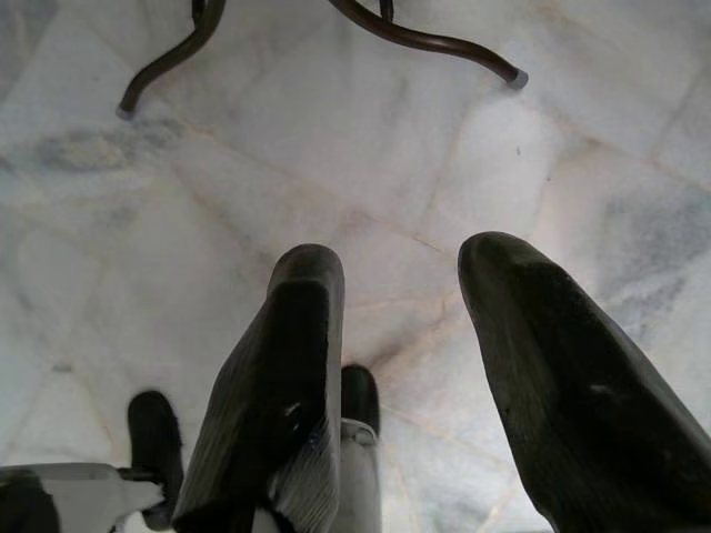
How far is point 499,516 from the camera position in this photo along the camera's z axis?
0.61 meters

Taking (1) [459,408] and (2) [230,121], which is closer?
(1) [459,408]

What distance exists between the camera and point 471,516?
2.002ft

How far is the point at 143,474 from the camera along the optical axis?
0.56 meters

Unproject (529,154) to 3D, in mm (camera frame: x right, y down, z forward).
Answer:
(258, -164, 664)

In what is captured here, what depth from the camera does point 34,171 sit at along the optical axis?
28.78 inches

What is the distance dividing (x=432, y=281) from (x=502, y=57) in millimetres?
364

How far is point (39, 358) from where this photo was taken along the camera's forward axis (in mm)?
690

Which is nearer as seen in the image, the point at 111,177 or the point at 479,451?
the point at 479,451

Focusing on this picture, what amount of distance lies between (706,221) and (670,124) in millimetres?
150

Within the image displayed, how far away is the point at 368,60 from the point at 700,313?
61.0 centimetres

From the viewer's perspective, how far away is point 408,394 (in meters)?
0.64

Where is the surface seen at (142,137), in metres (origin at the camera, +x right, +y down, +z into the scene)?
(-0.345, -0.206, 0.718)

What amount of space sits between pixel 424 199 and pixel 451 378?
26.2 cm

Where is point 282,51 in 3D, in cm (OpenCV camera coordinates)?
(-11.8, -34.1, 71.2)

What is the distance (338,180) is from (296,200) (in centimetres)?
7.1

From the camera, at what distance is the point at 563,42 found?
679mm

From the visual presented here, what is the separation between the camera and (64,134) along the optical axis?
0.73 m

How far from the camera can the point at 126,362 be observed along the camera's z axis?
67.6 cm

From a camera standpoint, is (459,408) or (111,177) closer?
(459,408)

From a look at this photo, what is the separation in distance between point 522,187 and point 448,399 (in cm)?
32.7
